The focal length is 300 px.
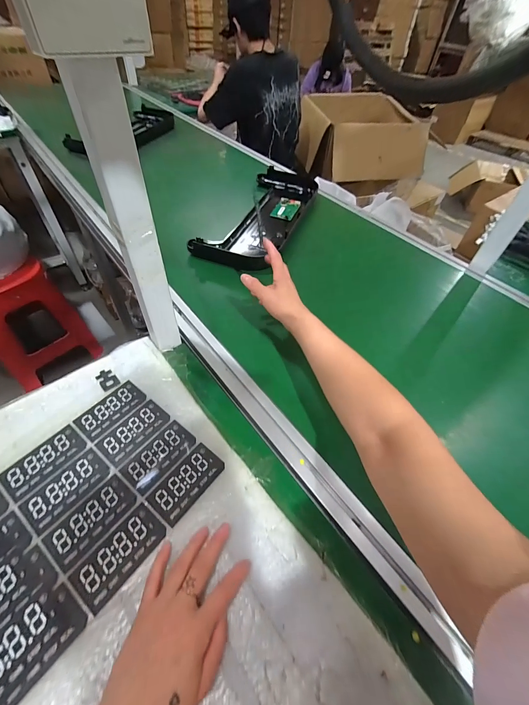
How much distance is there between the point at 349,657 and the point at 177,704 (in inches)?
6.13

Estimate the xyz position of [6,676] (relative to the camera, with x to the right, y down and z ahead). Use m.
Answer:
(-0.225, 0.282, 0.259)

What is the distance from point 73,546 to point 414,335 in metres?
0.641

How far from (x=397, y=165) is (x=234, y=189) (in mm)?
945

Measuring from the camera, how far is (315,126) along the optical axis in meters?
1.733

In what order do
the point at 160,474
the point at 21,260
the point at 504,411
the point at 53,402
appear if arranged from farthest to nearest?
the point at 21,260 > the point at 504,411 > the point at 53,402 > the point at 160,474

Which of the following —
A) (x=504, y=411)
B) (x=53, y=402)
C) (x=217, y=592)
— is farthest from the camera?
(x=504, y=411)

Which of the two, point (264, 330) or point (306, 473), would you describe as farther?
point (264, 330)

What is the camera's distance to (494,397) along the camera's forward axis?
55.1 cm

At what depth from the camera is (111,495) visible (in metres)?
0.357

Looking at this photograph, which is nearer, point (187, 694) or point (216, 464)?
point (187, 694)

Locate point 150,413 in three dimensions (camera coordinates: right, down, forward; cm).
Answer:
(-16.4, 8.7, 42.8)

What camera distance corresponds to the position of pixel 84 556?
316mm

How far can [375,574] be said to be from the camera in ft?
1.091

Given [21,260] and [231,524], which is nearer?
[231,524]

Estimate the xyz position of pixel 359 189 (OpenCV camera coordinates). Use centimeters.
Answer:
(57.9, -99.5, 181.3)

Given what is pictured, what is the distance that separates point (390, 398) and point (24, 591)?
41.9 centimetres

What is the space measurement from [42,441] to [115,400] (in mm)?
98

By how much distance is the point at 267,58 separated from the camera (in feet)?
4.335

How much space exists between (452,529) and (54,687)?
0.359 m

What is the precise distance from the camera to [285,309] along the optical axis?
0.442 m

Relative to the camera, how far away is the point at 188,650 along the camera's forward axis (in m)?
0.252

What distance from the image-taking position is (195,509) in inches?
13.95
